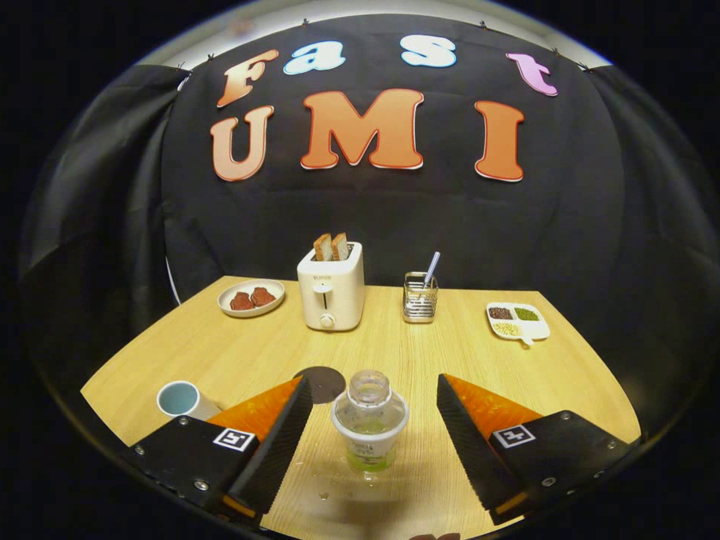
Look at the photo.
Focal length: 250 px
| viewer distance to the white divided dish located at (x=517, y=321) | 47.8 centimetres |
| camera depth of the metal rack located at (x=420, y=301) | 54.2 centimetres |
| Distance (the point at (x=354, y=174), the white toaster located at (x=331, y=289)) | 40.6 centimetres |
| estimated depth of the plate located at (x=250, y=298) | 64.8 centimetres |
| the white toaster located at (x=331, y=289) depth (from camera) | 47.3 centimetres |
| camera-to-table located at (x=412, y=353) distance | 44.3 centimetres |
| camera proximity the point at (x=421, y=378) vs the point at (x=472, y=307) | the point at (x=421, y=378) |
